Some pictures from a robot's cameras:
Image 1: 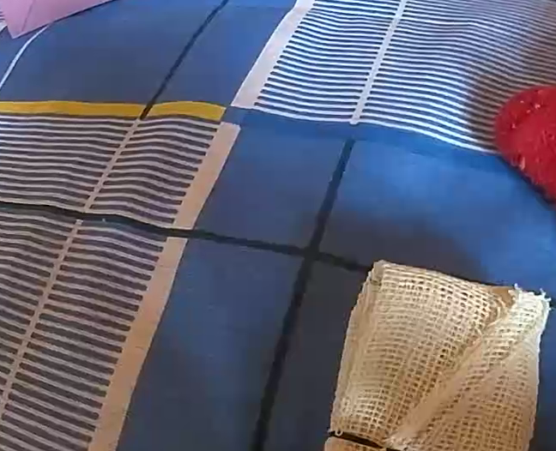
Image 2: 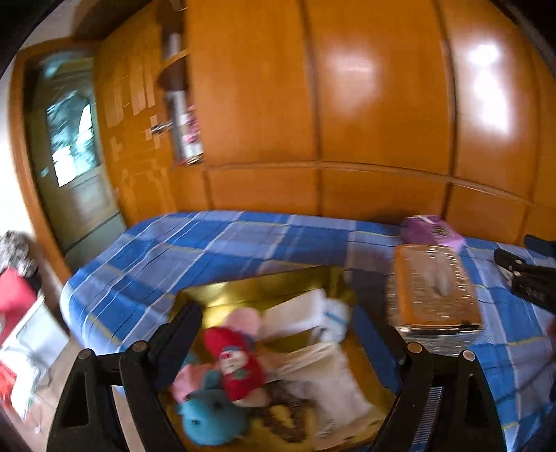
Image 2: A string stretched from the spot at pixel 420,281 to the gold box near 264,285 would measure 242 mm.
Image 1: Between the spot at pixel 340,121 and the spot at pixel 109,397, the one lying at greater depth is the spot at pixel 340,121.
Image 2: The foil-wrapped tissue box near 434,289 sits 201 mm from the camera.
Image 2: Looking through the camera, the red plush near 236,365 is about 185 mm away.
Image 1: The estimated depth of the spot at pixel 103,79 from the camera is 205 mm.
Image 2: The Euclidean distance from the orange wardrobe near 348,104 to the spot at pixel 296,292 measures 458 mm.
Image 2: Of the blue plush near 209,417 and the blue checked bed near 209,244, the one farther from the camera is the blue checked bed.
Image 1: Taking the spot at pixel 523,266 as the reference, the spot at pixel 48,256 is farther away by 28 mm.
